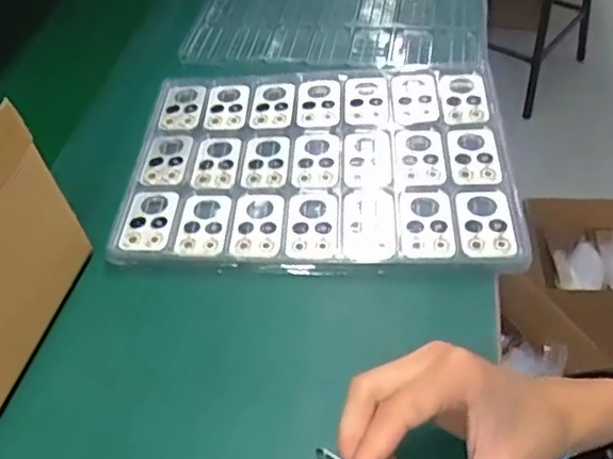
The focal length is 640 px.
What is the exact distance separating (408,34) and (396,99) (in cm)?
14.2

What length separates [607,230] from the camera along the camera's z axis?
1295 millimetres

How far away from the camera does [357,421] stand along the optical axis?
326mm

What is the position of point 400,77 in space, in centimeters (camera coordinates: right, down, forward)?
(8.8, -14.4, 60.3)

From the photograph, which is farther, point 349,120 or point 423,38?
point 423,38

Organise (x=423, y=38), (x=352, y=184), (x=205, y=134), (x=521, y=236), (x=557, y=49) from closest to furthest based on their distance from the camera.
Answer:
(x=521, y=236), (x=352, y=184), (x=205, y=134), (x=423, y=38), (x=557, y=49)

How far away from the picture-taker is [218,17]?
0.711 m

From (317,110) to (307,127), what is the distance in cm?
2.3

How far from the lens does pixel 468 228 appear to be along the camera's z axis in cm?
49.1

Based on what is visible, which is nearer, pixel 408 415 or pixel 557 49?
pixel 408 415

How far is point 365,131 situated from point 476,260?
6.26 inches

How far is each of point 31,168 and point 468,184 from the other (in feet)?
1.088

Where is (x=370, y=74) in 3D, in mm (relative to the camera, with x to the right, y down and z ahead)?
(62, -151, 619)

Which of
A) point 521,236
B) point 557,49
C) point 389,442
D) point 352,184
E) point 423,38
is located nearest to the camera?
point 389,442

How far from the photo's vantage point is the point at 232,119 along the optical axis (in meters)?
0.585

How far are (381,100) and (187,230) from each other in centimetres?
21.9

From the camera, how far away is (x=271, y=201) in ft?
1.701

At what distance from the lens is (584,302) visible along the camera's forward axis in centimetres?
112.1

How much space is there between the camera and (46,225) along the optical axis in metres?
0.441

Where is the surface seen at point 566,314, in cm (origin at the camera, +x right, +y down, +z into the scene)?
(45.4, 14.9, 113.9)

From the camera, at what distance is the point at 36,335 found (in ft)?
1.452

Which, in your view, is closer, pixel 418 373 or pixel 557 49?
pixel 418 373
